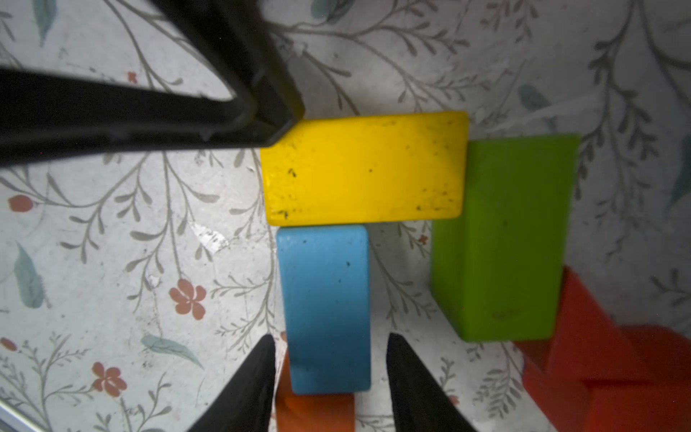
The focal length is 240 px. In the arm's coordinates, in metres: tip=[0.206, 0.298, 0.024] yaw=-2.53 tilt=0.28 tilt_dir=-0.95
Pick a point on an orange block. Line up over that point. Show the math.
Orange block: at (314, 413)
Spot straight below the gripper: (336, 349)
Gap right in the picture ≈ -0.008 m
Gap up in the picture ≈ -0.014 m
Picture right, in the arm's axes = (cos(yaw), sin(yaw)) = (cos(-2.53), sin(-2.53)) = (-0.819, -0.574)
Picture up, in the arm's axes = (-sin(yaw), cos(yaw)) = (0.574, -0.819)
Move = gap right * picture right + gap up * picture up = -0.008 * (-0.819, -0.574) + (-0.014) * (0.574, -0.819) = (-0.001, 0.016) m
Goal = tip + move = (0.206, 0.298) + (-0.001, 0.016) = (0.205, 0.314) m
Length of the move = sqrt((-0.001)^2 + 0.016^2) = 0.016 m
Lined up before the move (within 0.02 m)? 0.016 < 0.02, so yes
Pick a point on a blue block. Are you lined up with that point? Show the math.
Blue block: at (323, 299)
Spot straight below the gripper: (336, 349)
Gap right in the picture ≈ -0.004 m
Gap up in the picture ≈ 0.029 m
Picture right, in the arm's axes = (cos(yaw), sin(yaw)) = (cos(-2.53), sin(-2.53)) = (-0.819, -0.574)
Picture up, in the arm's axes = (-sin(yaw), cos(yaw)) = (0.574, -0.819)
Move = gap right * picture right + gap up * picture up = -0.004 * (-0.819, -0.574) + 0.029 * (0.574, -0.819) = (0.020, -0.021) m
Goal = tip + move = (0.206, 0.298) + (0.020, -0.021) = (0.226, 0.277) m
Length of the move = sqrt(0.020^2 + (-0.021)^2) = 0.029 m
Lined up (within 0.02 m)? 0.029 >= 0.02, so no
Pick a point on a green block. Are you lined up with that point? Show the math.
Green block: at (504, 240)
Spot straight below the gripper: (336, 349)
Gap right in the picture ≈ 0.049 m
Gap up in the picture ≈ 0.047 m
Picture right, in the arm's axes = (cos(yaw), sin(yaw)) = (cos(-2.53), sin(-2.53)) = (-0.819, -0.574)
Picture up, in the arm's axes = (-sin(yaw), cos(yaw)) = (0.574, -0.819)
Move = gap right * picture right + gap up * picture up = 0.049 * (-0.819, -0.574) + 0.047 * (0.574, -0.819) = (-0.013, -0.067) m
Goal = tip + move = (0.206, 0.298) + (-0.013, -0.067) = (0.193, 0.231) m
Length of the move = sqrt((-0.013)^2 + (-0.067)^2) = 0.068 m
Lined up (within 0.02 m)? 0.068 >= 0.02, so no
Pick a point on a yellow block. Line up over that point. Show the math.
Yellow block: at (364, 168)
Spot straight below the gripper: (336, 349)
Gap right in the picture ≈ 0.008 m
Gap up in the picture ≈ 0.067 m
Picture right, in the arm's axes = (cos(yaw), sin(yaw)) = (cos(-2.53), sin(-2.53)) = (-0.819, -0.574)
Picture up, in the arm's axes = (-sin(yaw), cos(yaw)) = (0.574, -0.819)
Move = gap right * picture right + gap up * picture up = 0.008 * (-0.819, -0.574) + 0.067 * (0.574, -0.819) = (0.032, -0.059) m
Goal = tip + move = (0.206, 0.298) + (0.032, -0.059) = (0.238, 0.239) m
Length of the move = sqrt(0.032^2 + (-0.059)^2) = 0.067 m
Lined up before the move (within 0.02 m)? 0.067 >= 0.02, so no
